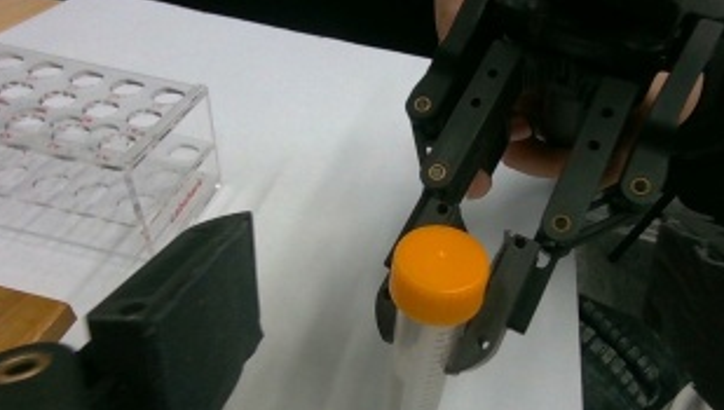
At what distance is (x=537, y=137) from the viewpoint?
0.21 metres

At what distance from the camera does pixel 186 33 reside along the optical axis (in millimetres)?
504

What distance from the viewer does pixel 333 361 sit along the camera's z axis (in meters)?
0.25

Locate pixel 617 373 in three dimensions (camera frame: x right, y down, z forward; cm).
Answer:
(16.1, 10.6, 30.3)

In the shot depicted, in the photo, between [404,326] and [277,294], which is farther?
[277,294]

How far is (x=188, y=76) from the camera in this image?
1.466 feet

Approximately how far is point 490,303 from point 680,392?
10.31 inches

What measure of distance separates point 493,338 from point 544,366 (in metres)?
0.16

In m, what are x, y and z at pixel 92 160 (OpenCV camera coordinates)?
(-0.124, -0.020, 0.248)

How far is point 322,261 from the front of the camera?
0.30m

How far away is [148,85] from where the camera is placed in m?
0.30

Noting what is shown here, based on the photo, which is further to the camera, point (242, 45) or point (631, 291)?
point (631, 291)

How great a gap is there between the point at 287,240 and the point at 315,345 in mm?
76

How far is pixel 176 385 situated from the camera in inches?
3.01

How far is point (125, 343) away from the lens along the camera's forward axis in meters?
0.07

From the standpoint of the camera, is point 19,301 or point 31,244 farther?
point 31,244

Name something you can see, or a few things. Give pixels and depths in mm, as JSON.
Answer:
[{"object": "tube", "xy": [441, 275], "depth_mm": 104}]

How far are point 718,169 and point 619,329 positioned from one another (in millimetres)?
122
